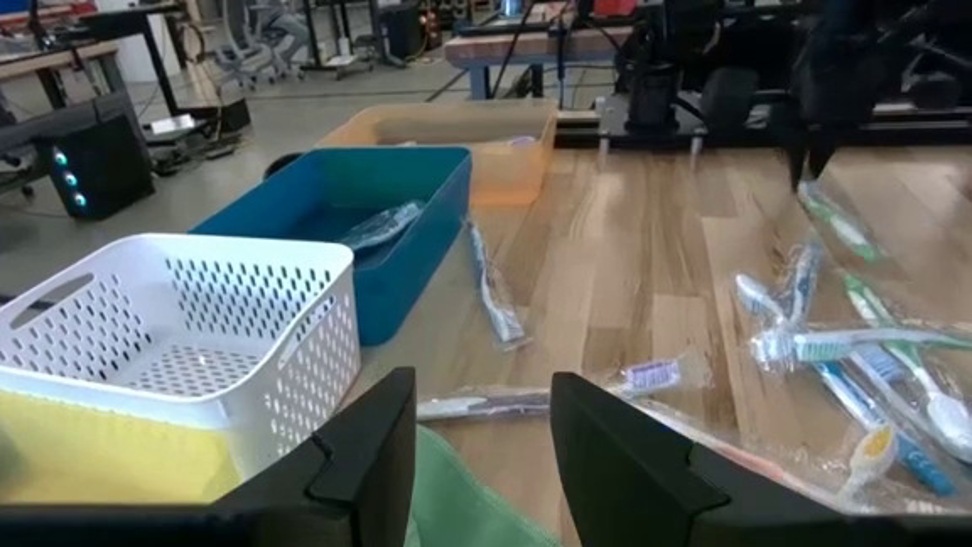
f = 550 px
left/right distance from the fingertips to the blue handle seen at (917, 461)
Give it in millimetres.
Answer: right 220 millimeters
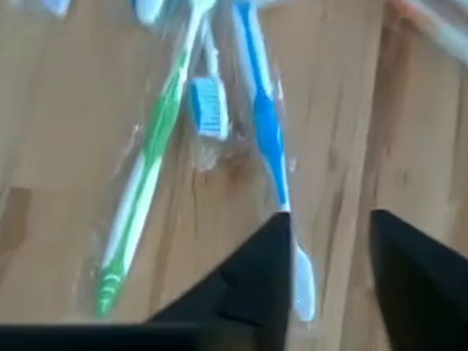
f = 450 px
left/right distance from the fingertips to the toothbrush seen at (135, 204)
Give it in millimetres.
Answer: left 89 millimeters
